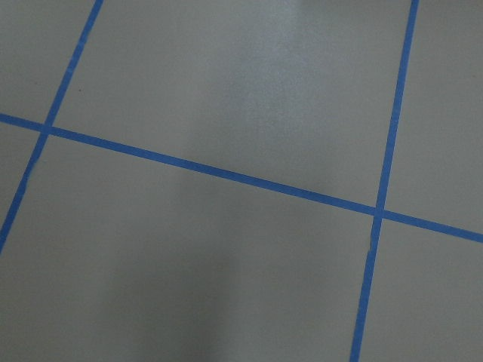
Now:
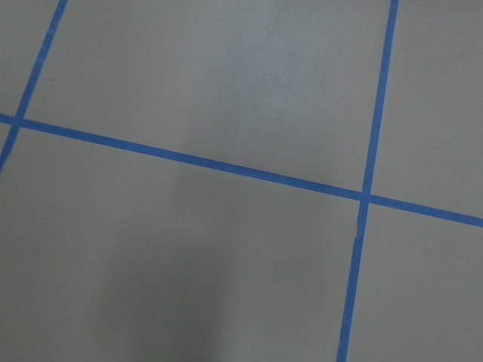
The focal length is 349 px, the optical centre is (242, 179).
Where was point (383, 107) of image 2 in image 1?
[397, 125]
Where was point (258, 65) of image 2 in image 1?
[278, 81]
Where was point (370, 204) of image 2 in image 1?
[383, 220]
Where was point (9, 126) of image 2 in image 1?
[38, 133]
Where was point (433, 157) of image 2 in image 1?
[445, 175]
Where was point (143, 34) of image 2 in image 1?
[169, 48]
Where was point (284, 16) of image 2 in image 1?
[304, 35]
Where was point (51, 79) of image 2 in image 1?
[80, 89]
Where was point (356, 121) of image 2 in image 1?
[371, 138]
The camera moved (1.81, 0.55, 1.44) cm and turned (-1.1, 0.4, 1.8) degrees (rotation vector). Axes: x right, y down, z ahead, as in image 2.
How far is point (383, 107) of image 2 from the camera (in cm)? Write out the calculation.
Same point in image 1: (397, 125)
Lens distortion: small
Corrected for the turn = (397, 125) rotated by (1.1, -0.4, -1.8) degrees = (393, 113)
Parallax in x = 393 - 383 = 10 px
Pixels from centre = 393 - 242 = 151 px
Depth = (focal length * move right - pixels from centre * move ahead) / parallax = (349 * 1.81 - 151 * 1.44) / 10 = (631.69 - 217.44) / 10 = 414.25 / 10 = 41.4 cm
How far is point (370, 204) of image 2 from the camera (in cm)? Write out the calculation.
Same point in image 1: (383, 220)
Lens distortion: small
Corrected for the turn = (383, 220) rotated by (1.1, -0.4, -1.8) degrees = (381, 209)
Parallax in x = 381 - 370 = 11 px
Pixels from centre = 381 - 242 = 139 px
Depth = (focal length * move right - pixels from centre * move ahead) / parallax = (349 * 1.81 - 139 * 1.44) / 11 = (631.69 - 200.16) / 11 = 431.53 / 11 = 39.2 cm
